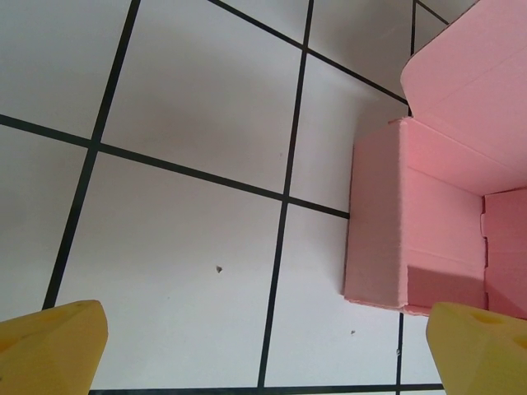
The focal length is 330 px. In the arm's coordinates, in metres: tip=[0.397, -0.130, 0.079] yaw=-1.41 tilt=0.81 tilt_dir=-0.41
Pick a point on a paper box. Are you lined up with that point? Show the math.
Paper box: pixel (429, 172)
Spot straight below the gripper: (193, 297)
Error right in the picture ≈ 0.171 m
Error up in the picture ≈ 0.081 m
Picture right, in the arm's axes = (cos(yaw), sin(yaw)) = (cos(-1.41), sin(-1.41)) = (0.160, -0.987)
Picture up, in the arm's axes = (-sin(yaw), cos(yaw)) = (0.987, 0.160)
Move = error right × picture right + error up × picture up = 0.171 × (0.160, -0.987) + 0.081 × (0.987, 0.160) = (0.107, -0.156) m
Target = tip + move = (0.397, -0.130) + (0.107, -0.156) = (0.504, -0.286) m
Length of the move = √(0.107² + (-0.156)²) = 0.189 m
Lined up (within 0.02 m)? 0.189 ≥ 0.02, so no
